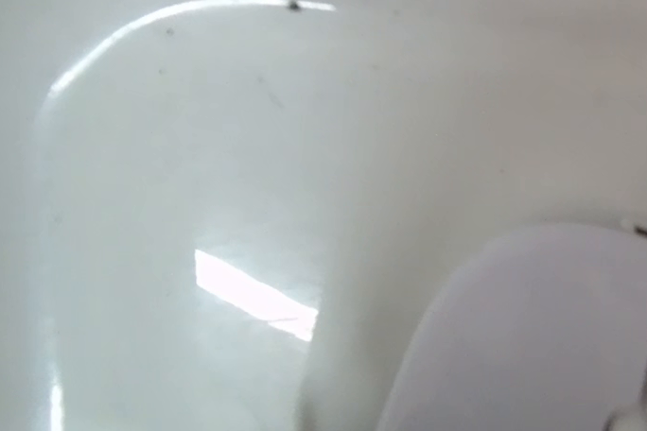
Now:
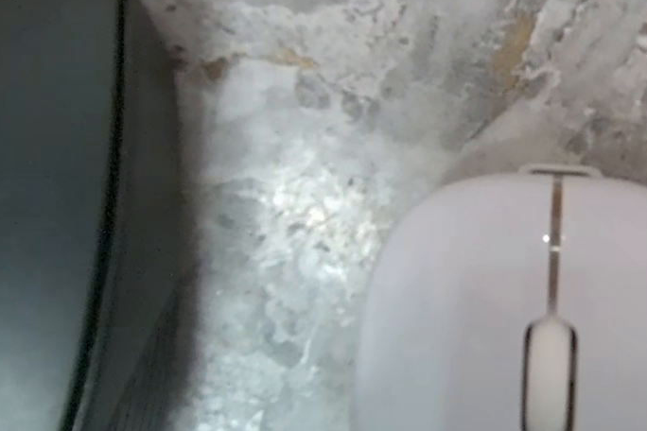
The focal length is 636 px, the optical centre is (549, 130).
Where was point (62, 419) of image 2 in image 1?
out of view
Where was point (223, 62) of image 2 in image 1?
out of view
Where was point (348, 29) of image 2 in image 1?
out of view
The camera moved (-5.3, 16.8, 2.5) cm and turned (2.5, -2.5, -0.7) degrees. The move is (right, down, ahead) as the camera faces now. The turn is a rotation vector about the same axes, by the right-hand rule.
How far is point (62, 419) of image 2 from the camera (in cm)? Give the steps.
In image 1: out of view, so can't triangulate
Depth by eye ≈ 8.3 cm
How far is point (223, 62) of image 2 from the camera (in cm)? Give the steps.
In image 1: out of view, so can't triangulate
Depth by eye ≈ 9.8 cm
